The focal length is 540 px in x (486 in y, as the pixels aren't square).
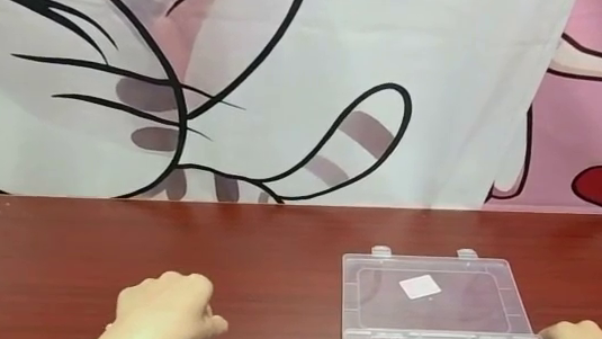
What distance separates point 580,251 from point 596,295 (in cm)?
9.2

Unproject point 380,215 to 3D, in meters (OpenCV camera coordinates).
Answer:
(0.107, 0.068, 0.719)

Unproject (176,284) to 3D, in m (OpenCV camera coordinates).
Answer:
(-0.099, 0.101, 0.423)

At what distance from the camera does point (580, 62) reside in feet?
1.90

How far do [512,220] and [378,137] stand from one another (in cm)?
24.6

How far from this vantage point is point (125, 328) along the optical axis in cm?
38.1

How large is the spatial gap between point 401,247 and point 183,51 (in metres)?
0.36

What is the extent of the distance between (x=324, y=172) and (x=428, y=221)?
164mm

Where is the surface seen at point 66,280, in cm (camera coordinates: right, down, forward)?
(-26.3, 13.9, 60.8)

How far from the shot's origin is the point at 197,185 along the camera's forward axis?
0.70 meters

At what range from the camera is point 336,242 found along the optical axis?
0.68 metres

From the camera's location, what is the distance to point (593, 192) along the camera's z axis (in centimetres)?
67.7

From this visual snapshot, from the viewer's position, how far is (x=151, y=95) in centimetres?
61.9

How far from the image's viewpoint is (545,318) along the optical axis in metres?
0.56

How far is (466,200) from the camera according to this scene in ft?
2.29

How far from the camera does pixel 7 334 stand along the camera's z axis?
1.749ft
